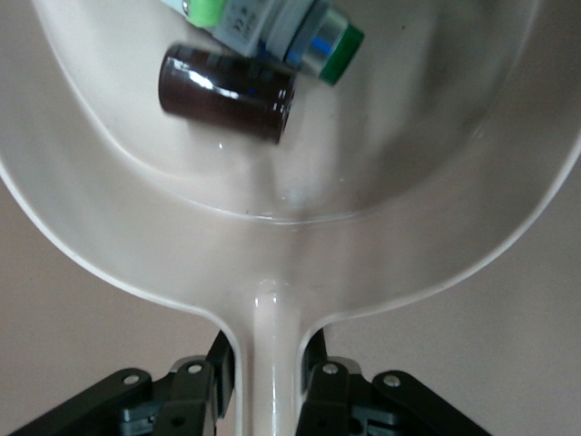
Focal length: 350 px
The depth of the spot at <519, 103> is 15.0 cm.
In the depth comparison of the dark block at <227, 93> and the pan at <272, 244>, the closer one is the dark block.
The depth of the spot at <399, 108> is 17.1 cm.
From the viewpoint, the spot at <93, 309> is farther than the spot at <295, 304> by approximately 6.7 cm.
